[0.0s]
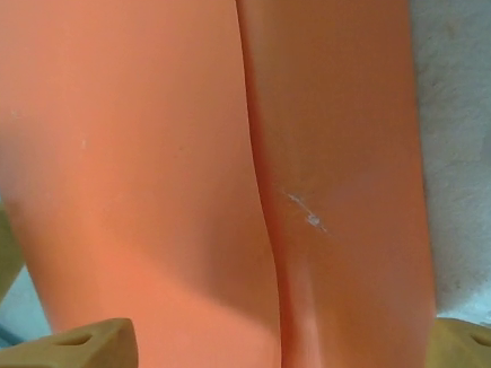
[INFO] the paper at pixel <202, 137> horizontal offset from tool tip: left: 0.7 inches
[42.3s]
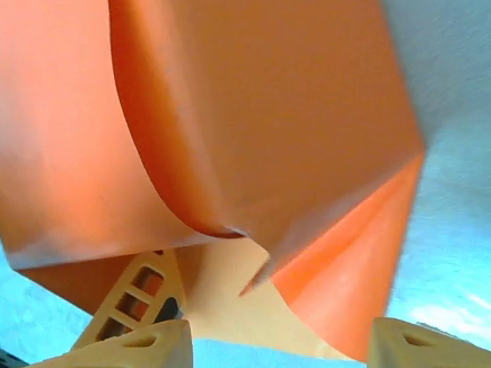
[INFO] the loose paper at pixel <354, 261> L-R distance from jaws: right: 0.9 inches
